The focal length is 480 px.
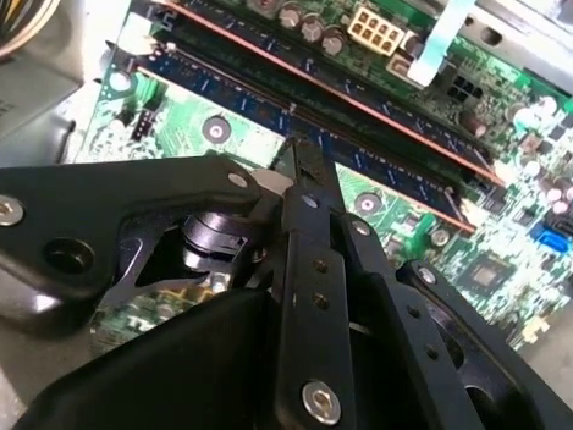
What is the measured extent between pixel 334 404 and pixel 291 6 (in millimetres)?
144

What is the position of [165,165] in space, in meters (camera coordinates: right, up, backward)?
(-0.025, 0.010, -0.100)

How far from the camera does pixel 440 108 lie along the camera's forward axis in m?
0.194

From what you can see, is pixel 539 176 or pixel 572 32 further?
pixel 539 176

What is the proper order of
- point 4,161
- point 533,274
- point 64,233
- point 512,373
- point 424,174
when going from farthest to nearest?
point 533,274, point 424,174, point 4,161, point 512,373, point 64,233

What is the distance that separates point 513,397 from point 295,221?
5.5cm

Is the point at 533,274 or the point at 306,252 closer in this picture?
the point at 306,252

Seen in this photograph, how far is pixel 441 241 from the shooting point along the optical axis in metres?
0.227

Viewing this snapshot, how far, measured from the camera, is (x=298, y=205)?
11.8 centimetres

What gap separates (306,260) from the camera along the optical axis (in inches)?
3.65

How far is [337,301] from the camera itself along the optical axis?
8.6 cm

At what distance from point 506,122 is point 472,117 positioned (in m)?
0.018

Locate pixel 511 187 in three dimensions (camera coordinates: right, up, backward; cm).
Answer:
(10.0, 1.2, -21.2)

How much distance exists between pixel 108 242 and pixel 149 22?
4.85 inches

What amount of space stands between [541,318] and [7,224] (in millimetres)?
254

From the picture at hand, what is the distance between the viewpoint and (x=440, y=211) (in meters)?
0.182

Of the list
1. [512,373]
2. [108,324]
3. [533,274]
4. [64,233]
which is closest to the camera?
[64,233]

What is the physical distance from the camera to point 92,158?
0.696ft

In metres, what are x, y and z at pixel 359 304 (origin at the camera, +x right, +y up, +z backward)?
(0.015, -0.018, -0.100)

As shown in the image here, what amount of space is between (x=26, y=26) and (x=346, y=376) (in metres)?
0.175

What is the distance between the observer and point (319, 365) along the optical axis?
0.228 feet

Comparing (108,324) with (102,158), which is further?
(108,324)

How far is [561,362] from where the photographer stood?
23.7 cm
